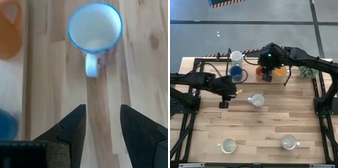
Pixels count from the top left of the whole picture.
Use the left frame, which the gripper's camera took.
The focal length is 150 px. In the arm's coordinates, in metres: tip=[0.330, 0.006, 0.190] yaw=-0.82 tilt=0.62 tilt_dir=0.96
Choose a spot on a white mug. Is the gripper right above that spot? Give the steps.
White mug: pixel (95, 30)
Where the gripper would land: (111, 119)
Offset right in the image ~ -0.021 m
Offset up in the image ~ 0.150 m
Image right, in the arm's axes = (cos(yaw), sin(yaw)) = (cos(-0.82), sin(-0.82)) = (0.682, -0.731)
Image up, in the arm's axes = (-sin(yaw), cos(yaw)) = (0.731, 0.682)
Move = offset right * image right + offset up * image up = -0.021 * (0.682, -0.731) + 0.150 * (0.731, 0.682) = (0.095, 0.118) m
New position = tip + move = (0.330, 0.006) + (0.095, 0.118) = (0.425, 0.124) m
Distance to move = sqrt(0.095**2 + 0.118**2) = 0.151 m
Lined up (within 0.02 m)? 0.151 >= 0.02, so no
